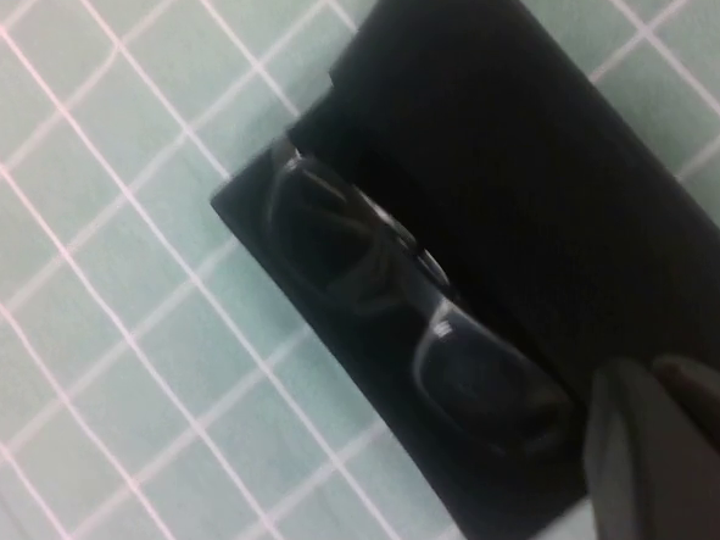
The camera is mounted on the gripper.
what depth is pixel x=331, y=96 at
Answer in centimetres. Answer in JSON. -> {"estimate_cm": 26.5}
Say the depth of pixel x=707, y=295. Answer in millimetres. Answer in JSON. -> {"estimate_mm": 215}
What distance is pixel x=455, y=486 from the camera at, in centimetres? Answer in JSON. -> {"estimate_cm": 25.7}
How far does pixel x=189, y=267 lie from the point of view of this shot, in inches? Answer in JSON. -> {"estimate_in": 12.3}
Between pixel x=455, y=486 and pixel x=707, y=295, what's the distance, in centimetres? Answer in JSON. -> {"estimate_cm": 10.5}
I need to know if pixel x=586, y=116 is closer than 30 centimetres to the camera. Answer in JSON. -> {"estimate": true}
